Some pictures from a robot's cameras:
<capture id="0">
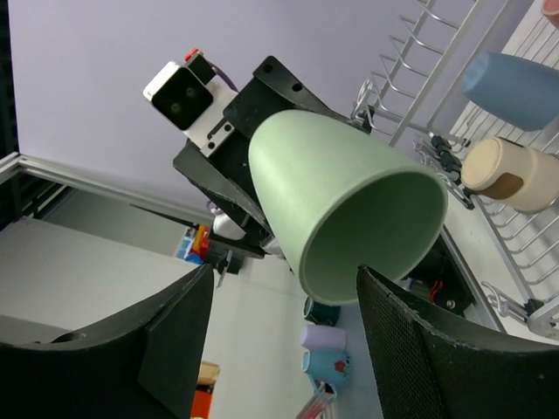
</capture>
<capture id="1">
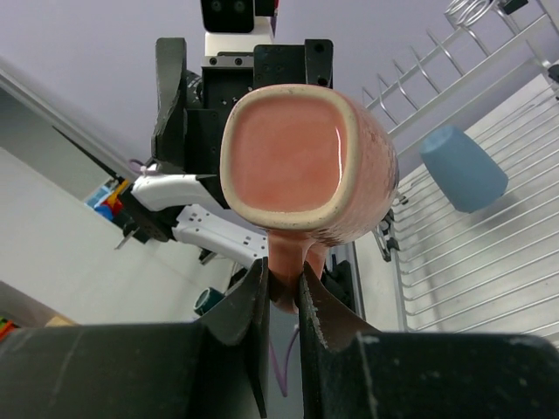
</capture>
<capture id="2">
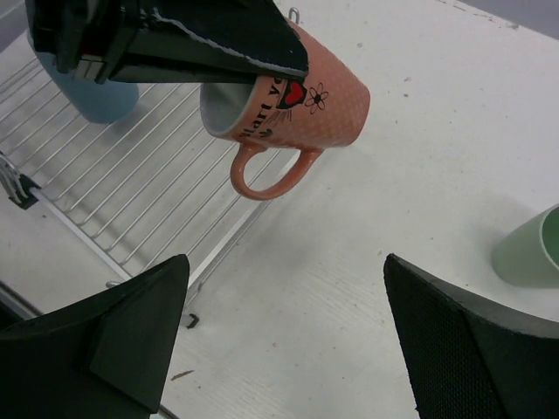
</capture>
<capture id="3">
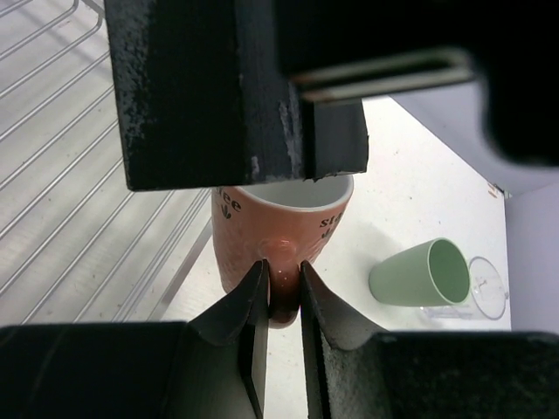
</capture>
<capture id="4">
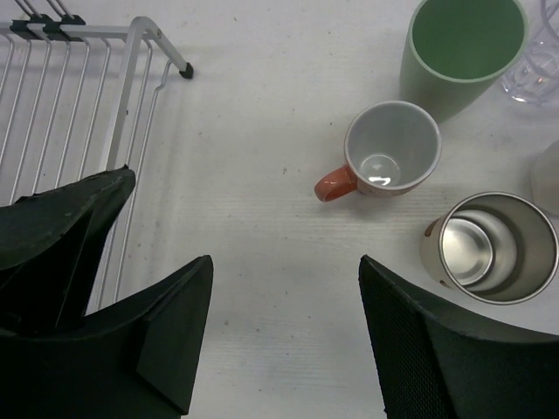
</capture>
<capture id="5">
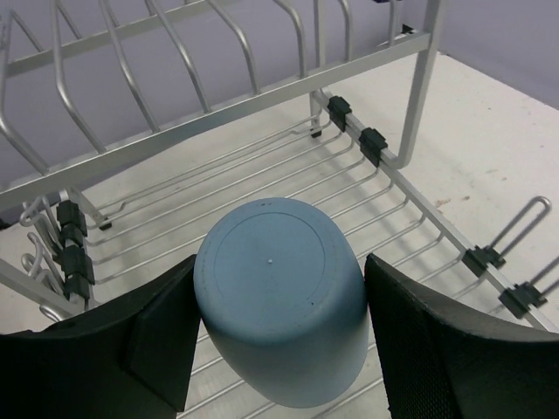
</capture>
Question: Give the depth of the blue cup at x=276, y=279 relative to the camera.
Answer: Its depth is about 10.6 centimetres.

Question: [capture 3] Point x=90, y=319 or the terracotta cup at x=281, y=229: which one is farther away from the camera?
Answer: Looks like point x=90, y=319.

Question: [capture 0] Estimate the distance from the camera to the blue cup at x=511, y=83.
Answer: The blue cup at x=511, y=83 sits about 40.3 centimetres away.

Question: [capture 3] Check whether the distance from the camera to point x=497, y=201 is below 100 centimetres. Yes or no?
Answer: yes

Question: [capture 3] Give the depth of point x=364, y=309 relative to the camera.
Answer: Its depth is about 44.2 centimetres.

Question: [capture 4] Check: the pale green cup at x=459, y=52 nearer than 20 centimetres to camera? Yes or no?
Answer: no

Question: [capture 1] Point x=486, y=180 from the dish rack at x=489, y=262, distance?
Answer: The distance is about 10.8 centimetres.

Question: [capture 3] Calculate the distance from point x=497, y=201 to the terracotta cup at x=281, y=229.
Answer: About 75.7 centimetres.

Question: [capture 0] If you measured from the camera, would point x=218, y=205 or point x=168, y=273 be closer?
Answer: Should be point x=218, y=205.

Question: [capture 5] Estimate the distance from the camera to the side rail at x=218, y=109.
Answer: That's 18.5 centimetres.

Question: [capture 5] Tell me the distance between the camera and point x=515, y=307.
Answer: That's 24.0 centimetres.

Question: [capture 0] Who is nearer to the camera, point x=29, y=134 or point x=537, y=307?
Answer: Point x=537, y=307 is nearer the lens.

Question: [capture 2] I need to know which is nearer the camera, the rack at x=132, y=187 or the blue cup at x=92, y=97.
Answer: The blue cup is closest.

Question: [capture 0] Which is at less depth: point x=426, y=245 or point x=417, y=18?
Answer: Point x=426, y=245 is nearer.

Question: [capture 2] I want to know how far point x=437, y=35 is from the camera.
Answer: Point x=437, y=35 sits about 51.8 centimetres away.

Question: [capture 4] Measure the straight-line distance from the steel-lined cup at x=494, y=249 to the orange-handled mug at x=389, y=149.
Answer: About 13.2 centimetres apart.

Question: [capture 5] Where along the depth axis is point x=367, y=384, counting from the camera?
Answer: That's 28.2 centimetres.

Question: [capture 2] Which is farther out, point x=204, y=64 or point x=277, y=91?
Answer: It's point x=277, y=91.

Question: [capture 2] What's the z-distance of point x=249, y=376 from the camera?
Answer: 36.8 centimetres from the camera.

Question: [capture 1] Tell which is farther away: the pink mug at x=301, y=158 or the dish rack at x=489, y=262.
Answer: Probably the dish rack.

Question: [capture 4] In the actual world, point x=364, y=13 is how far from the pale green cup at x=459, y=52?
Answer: roughly 12.1 centimetres

